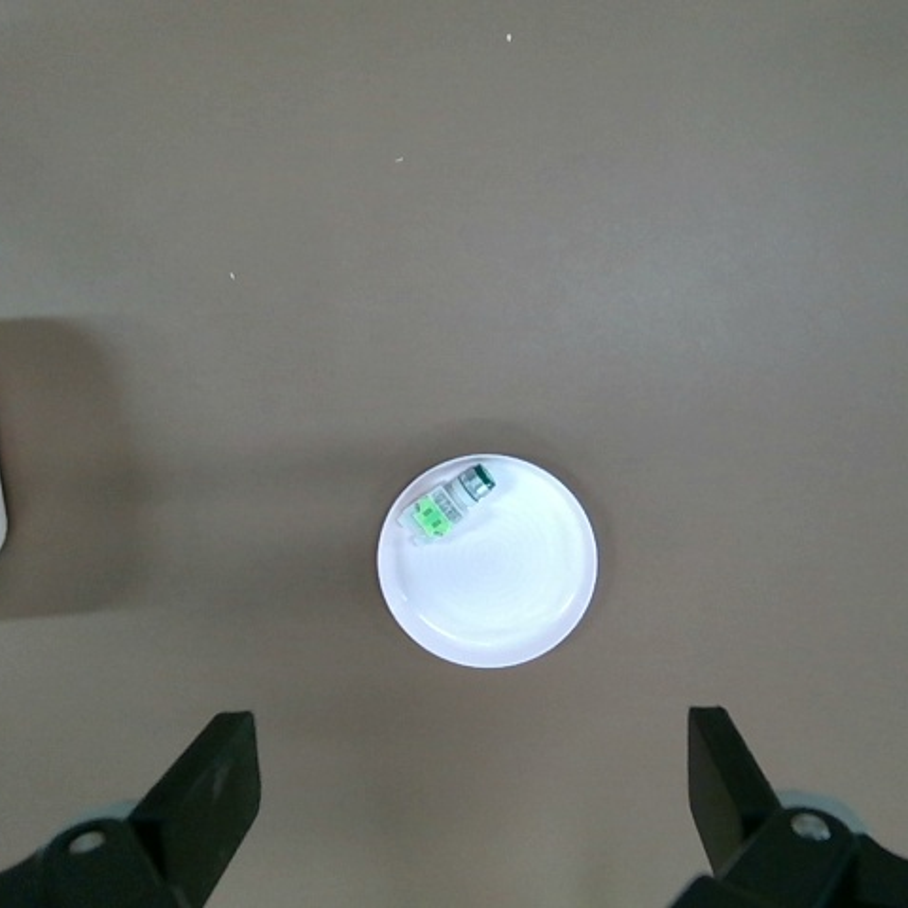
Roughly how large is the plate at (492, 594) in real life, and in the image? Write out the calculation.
Physical size ≈ 18.4 cm
Edge pixels: (410, 484), (562, 636)
Apparent size = √((562 - 410)² + (636 - 484)²) = 215 px
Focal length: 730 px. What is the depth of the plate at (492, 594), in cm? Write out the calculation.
Distance = focal length · physical size / apparent size = 730 · 18.4 / 215 = 62.5 cm
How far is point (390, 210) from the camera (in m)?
0.60
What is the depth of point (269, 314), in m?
0.61
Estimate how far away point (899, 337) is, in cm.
60.3
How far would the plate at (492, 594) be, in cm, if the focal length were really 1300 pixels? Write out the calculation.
Distance = focal length · physical size / apparent size = 1300 · 18.4 / 215 = 111.3 cm
